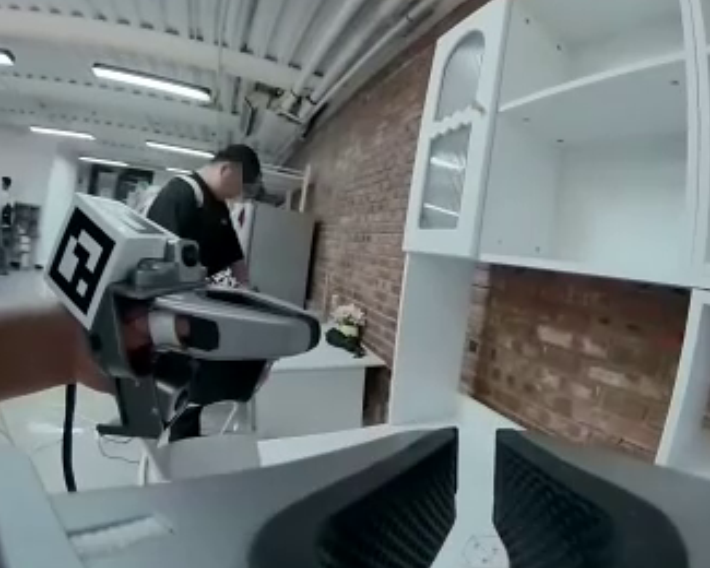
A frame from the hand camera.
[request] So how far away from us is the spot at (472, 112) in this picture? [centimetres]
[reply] Roughly 64.4 cm.
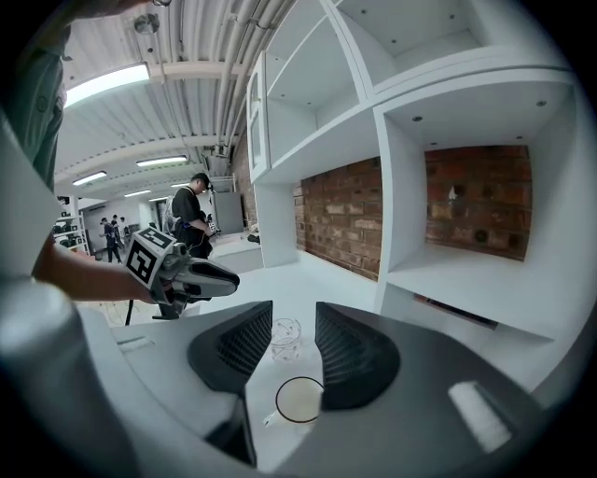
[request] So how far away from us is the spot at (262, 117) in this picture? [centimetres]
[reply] Roughly 45.3 cm.
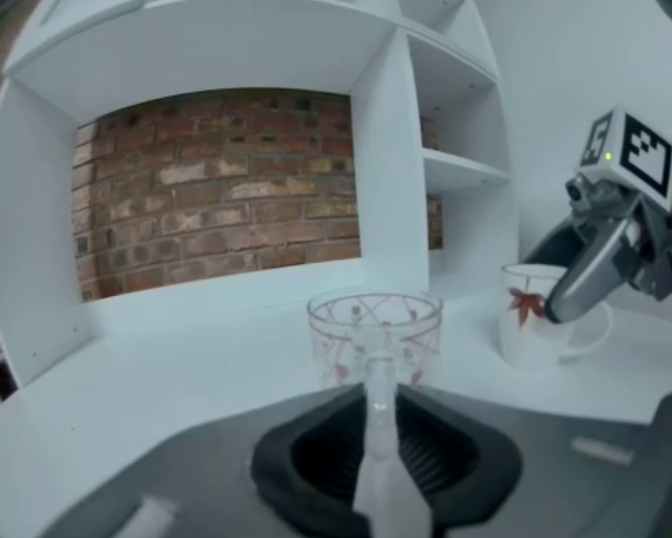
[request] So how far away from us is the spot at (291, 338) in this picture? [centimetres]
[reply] Roughly 28.9 cm.
